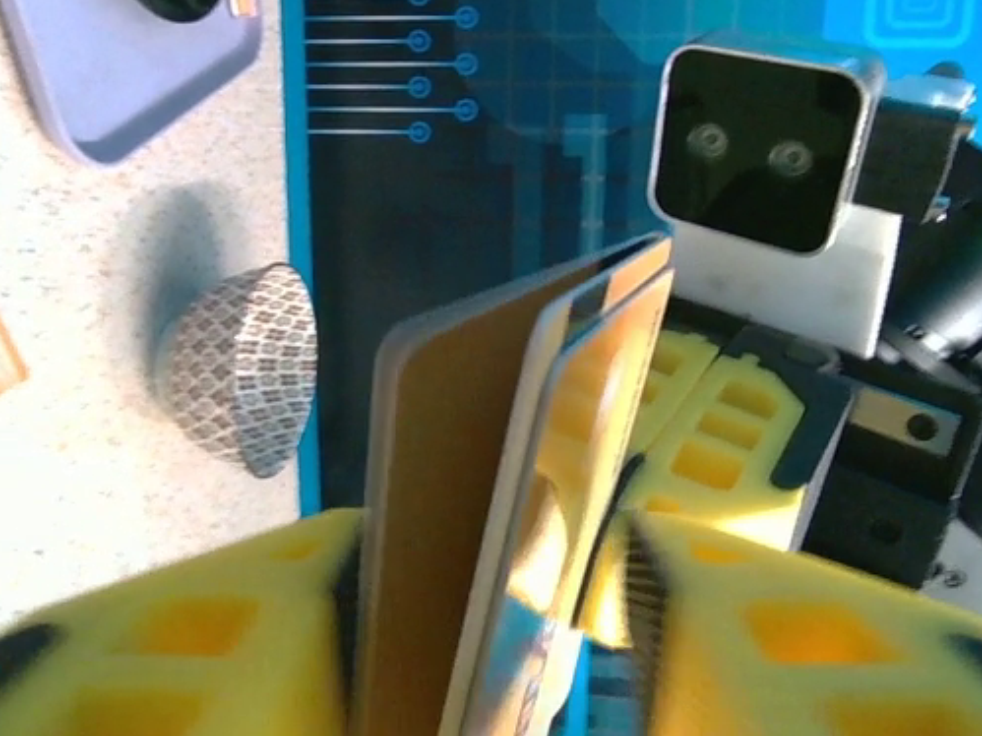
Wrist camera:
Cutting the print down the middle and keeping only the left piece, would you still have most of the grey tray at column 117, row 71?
Yes
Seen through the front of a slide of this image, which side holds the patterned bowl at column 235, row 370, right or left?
Left
